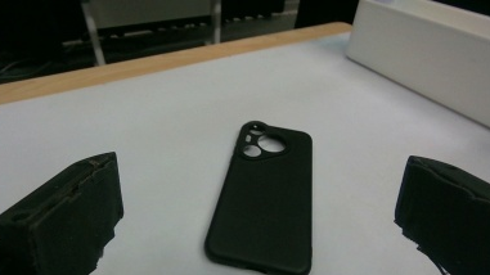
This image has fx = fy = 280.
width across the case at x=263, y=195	7.5 centimeters
